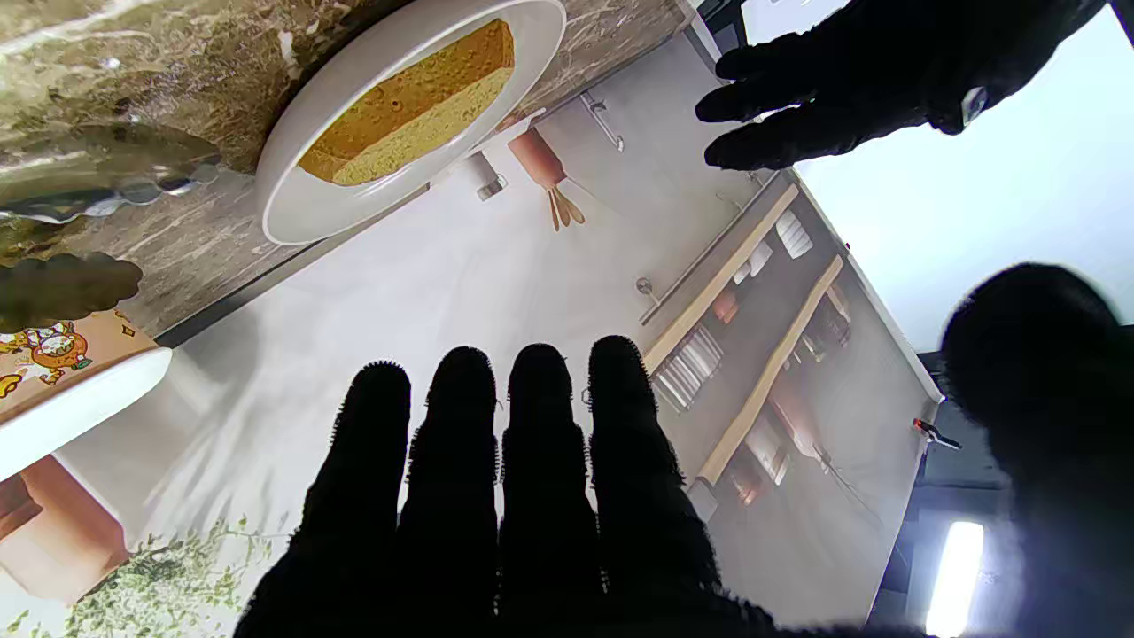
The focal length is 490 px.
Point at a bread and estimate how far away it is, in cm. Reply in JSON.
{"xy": [423, 105], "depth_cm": 32.0}
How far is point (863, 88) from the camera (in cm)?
27.3
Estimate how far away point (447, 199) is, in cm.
75.9
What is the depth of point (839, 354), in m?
1.07
